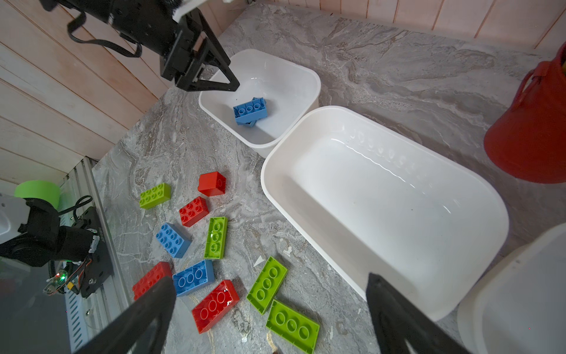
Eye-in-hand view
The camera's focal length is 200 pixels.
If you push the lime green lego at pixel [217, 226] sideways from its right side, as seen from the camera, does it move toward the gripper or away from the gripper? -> away from the gripper
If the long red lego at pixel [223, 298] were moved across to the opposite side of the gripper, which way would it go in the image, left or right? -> right
